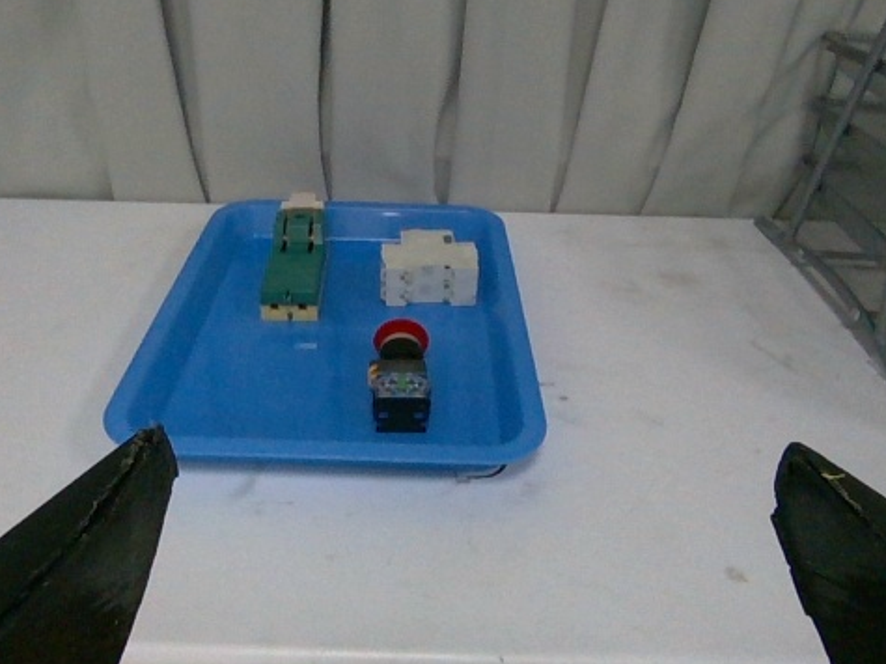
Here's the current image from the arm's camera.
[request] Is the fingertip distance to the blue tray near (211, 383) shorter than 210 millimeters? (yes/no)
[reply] no
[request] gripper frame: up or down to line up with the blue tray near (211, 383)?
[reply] down
